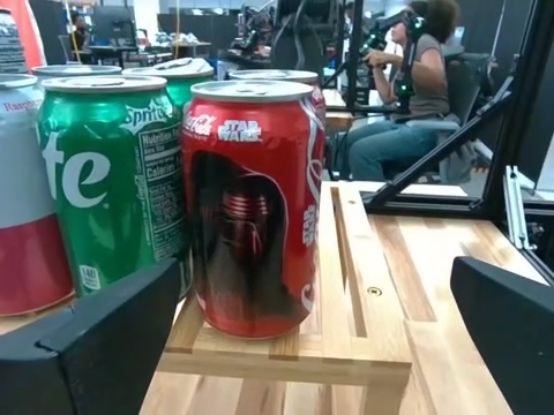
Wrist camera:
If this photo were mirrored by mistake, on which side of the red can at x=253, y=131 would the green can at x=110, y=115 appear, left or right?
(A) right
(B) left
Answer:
A
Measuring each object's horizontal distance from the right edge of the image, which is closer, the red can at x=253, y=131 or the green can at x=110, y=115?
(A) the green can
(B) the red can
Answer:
B
